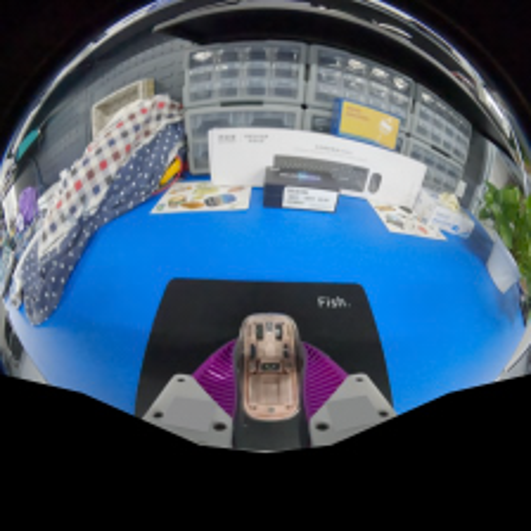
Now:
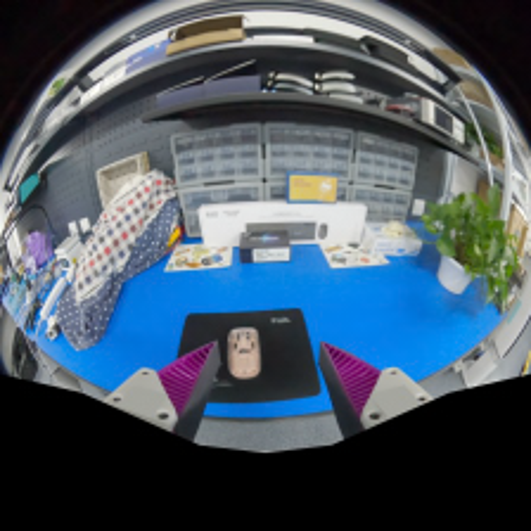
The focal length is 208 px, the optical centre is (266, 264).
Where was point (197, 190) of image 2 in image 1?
[211, 111]
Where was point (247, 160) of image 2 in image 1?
[284, 79]
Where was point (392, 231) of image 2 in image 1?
[450, 202]
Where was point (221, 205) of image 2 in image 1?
[242, 128]
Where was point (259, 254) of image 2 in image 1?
[293, 196]
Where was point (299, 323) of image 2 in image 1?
[364, 310]
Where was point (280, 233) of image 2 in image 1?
[322, 174]
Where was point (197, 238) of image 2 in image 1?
[204, 175]
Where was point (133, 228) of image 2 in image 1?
[117, 156]
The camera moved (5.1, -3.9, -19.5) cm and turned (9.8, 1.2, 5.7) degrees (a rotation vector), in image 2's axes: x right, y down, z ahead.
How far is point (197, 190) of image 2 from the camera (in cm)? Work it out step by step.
Same point in image 1: (211, 111)
Lens distortion: too large to triangulate
Depth ≈ 63.0 cm
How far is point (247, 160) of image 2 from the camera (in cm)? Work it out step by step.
Same point in image 1: (284, 79)
Lens distortion: too large to triangulate
Depth ≈ 58.1 cm
